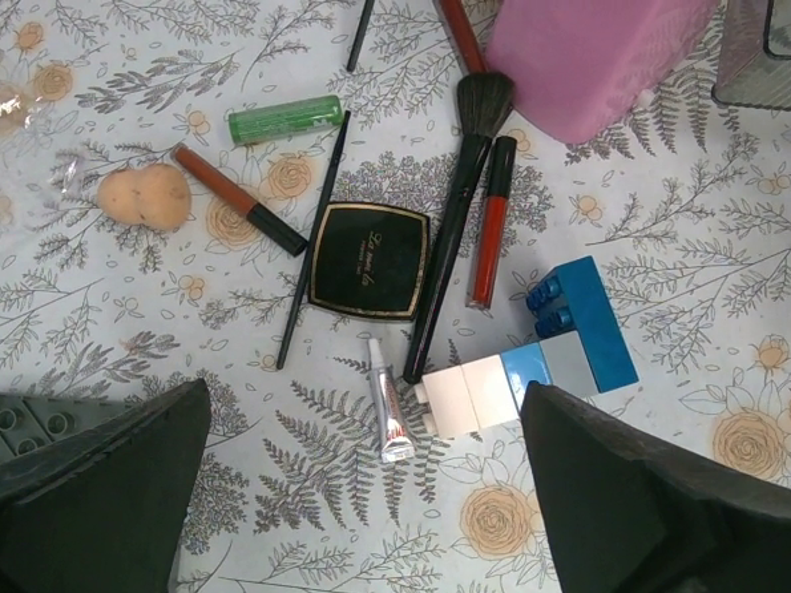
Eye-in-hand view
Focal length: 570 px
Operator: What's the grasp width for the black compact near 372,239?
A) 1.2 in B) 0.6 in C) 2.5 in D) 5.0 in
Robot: C) 2.5 in
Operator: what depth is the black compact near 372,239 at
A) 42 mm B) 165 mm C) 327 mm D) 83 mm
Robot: C) 327 mm
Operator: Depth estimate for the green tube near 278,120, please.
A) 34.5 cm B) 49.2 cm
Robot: A) 34.5 cm
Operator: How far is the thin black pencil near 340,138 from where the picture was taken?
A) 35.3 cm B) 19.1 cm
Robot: A) 35.3 cm
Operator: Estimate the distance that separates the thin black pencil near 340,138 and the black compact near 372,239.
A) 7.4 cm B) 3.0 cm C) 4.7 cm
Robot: A) 7.4 cm
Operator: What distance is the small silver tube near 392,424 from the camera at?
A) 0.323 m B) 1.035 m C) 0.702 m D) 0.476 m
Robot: A) 0.323 m
